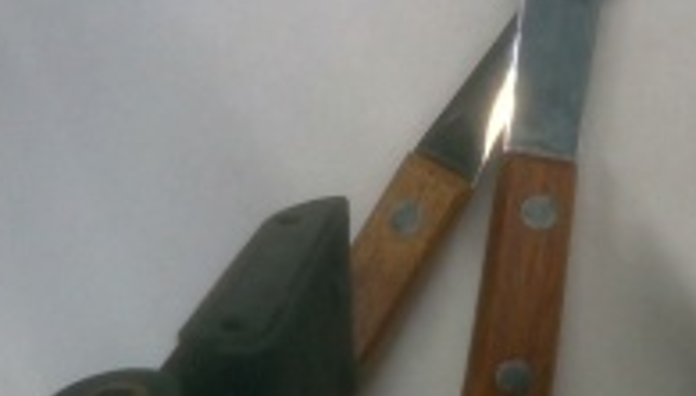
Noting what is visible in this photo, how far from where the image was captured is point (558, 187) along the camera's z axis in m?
0.125

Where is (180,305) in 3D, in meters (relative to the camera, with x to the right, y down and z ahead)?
(-0.032, 0.021, 0.158)

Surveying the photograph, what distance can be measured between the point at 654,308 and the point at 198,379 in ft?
0.283

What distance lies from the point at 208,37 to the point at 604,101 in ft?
0.269

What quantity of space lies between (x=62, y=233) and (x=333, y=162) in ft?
0.196

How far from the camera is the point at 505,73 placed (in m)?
0.135

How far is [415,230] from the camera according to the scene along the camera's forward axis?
13.1cm

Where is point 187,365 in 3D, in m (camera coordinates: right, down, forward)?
(-0.014, 0.015, 0.072)

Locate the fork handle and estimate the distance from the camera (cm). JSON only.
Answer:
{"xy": [401, 247], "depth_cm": 13.1}

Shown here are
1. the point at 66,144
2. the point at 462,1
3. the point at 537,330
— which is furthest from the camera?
the point at 66,144

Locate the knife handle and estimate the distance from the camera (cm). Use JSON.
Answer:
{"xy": [505, 379], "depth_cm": 12.2}

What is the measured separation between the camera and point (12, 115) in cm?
18.0

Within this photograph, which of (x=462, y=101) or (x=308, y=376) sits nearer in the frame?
(x=308, y=376)

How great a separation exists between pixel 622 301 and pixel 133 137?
0.339 ft

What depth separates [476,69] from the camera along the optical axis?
0.136m

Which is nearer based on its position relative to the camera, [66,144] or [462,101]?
[462,101]

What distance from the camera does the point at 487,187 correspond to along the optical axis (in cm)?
13.8

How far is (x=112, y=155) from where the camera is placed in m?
0.169

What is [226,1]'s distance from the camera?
0.548 ft
